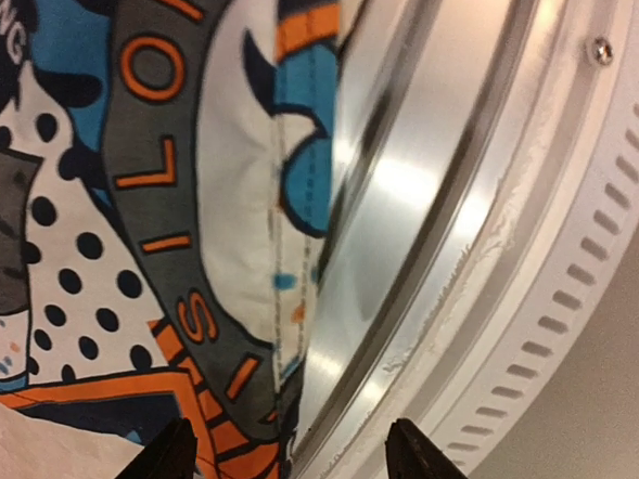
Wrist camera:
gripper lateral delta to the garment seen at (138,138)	left by 4.2 cm
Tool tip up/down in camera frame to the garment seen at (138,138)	up
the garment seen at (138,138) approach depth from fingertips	3.6 cm
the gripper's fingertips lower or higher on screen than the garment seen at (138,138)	lower
